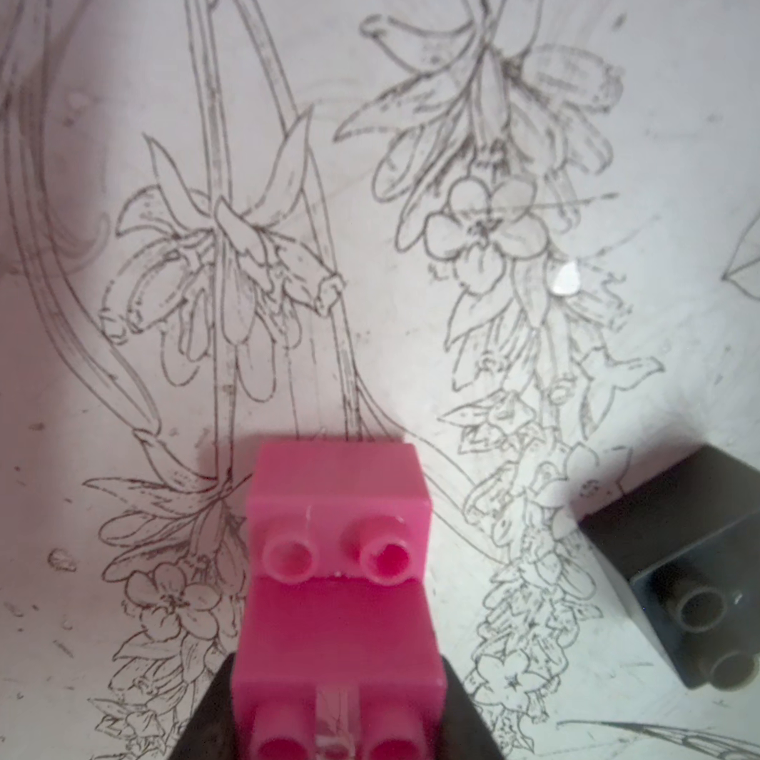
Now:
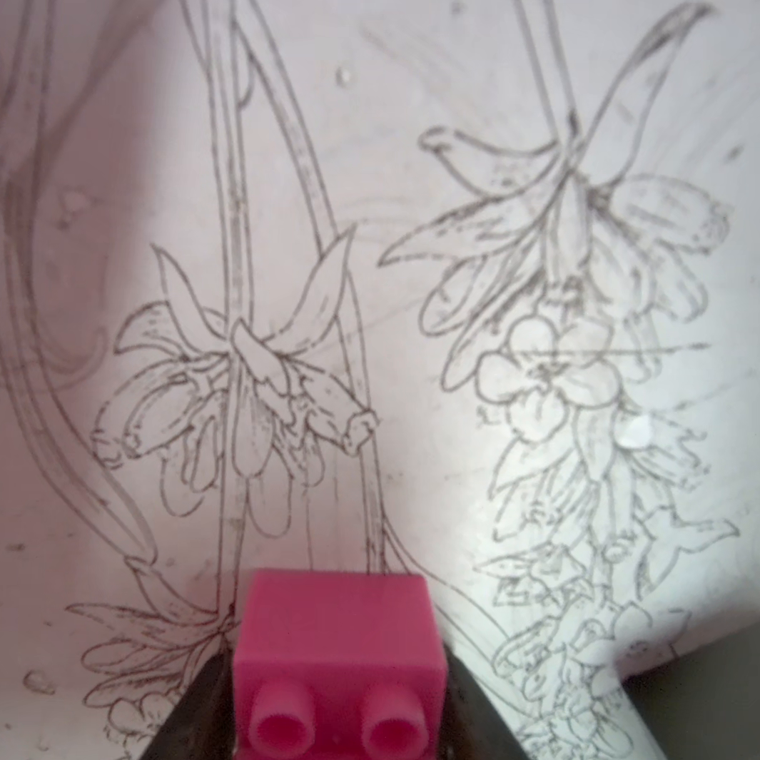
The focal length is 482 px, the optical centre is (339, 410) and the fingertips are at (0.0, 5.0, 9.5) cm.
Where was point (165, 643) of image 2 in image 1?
[172, 512]
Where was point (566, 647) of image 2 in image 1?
[526, 491]
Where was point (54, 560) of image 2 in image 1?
[71, 437]
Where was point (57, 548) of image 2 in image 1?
[73, 425]
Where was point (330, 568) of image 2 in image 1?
[313, 428]
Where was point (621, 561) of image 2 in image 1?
[566, 402]
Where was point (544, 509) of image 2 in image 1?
[494, 357]
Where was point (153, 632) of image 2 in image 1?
[161, 502]
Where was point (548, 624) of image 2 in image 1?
[508, 468]
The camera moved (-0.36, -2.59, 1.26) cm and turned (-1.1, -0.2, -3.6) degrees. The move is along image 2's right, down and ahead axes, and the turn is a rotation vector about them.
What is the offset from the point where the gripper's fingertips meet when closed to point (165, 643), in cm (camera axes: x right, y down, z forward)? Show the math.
In image 1: (172, 512)
Lens distortion: small
With the camera's turn undone = (172, 512) rotated by (1.1, 0.2, 3.6) degrees = (169, 492)
Disparity in y = 492 − 643 = -151 px
Pixels from centre = 492 − 410 = 82 px
Depth = (focal length × move down − pixels from centre × move ahead) / disparity = (482 × (-2.59) − 82 × 1.26) / (-151) = (-1248.38 − 103.32) / (-151) = -1351.7 / (-151) = 9.0 cm
Right of the camera ≈ -3.2 cm
Down from the camera ≈ 4.0 cm
Offset = (right, down, depth) − fingertips = (-3.2, 4.0, 9.0) − (0.0, 5.0, 9.5) = (-3.2, -1.0, -0.5) cm
Between the fingers? maybe
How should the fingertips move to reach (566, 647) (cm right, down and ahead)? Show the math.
In image 1: (526, 491)
Lens distortion: small
With the camera's turn undone = (526, 491) rotated by (1.1, 0.2, 3.6) degrees = (522, 493)
Disparity in y = 493 − 647 = -154 px
Pixels from centre = 493 − 410 = 83 px
Depth = (focal length × move down − pixels from centre × move ahead) / disparity = (482 × (-2.59) − 83 × 1.26) / (-154) = (-1248.38 − 104.58) / (-154) = -1352.96 / (-154) = 8.8 cm
Right of the camera ≈ 4.2 cm
Down from the camera ≈ 4.1 cm
Offset = (right, down, depth) − fingertips = (4.2, 4.1, 8.8) − (0.0, 5.0, 9.5) = (4.2, -0.9, -0.7) cm
Between the fingers? maybe
